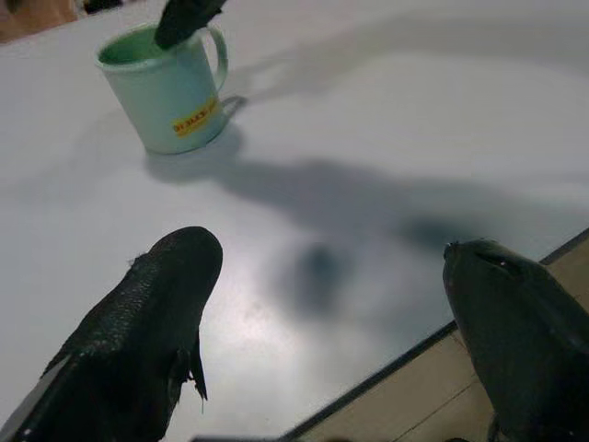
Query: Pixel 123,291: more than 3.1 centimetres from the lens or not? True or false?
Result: true
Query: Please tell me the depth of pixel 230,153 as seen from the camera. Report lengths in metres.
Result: 0.289 metres
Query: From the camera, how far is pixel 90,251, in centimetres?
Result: 24.7 centimetres
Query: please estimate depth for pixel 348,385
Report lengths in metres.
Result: 0.173 metres
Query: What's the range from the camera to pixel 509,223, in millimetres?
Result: 215 millimetres
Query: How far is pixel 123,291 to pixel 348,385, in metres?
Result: 0.135 metres
